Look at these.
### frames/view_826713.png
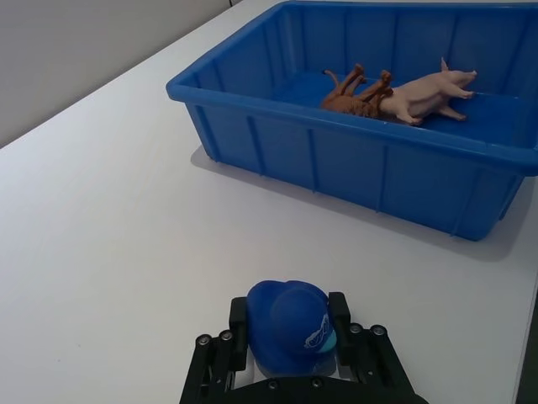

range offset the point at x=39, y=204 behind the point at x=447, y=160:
12.3cm
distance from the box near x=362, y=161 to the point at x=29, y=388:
22.0cm
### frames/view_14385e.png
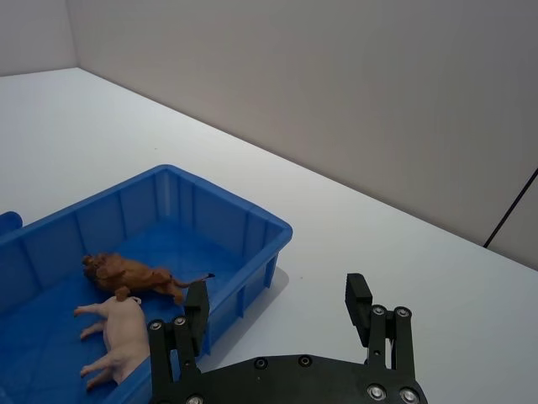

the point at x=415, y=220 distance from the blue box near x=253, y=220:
27.4cm
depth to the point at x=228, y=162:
55.0cm
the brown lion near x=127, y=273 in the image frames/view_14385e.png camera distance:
29.4cm
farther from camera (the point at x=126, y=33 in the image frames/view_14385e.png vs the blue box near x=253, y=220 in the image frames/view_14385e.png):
the point at x=126, y=33 in the image frames/view_14385e.png
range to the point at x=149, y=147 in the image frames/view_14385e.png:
55.7cm
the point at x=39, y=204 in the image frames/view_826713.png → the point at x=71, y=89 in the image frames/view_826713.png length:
20.1cm
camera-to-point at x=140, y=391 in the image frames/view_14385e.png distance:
19.2cm
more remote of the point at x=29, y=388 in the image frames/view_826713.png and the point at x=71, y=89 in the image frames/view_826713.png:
the point at x=71, y=89 in the image frames/view_826713.png
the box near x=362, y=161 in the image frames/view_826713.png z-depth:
19.3cm
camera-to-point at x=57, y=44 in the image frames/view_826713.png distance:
38.9cm
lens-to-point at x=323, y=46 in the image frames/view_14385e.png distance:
47.2cm
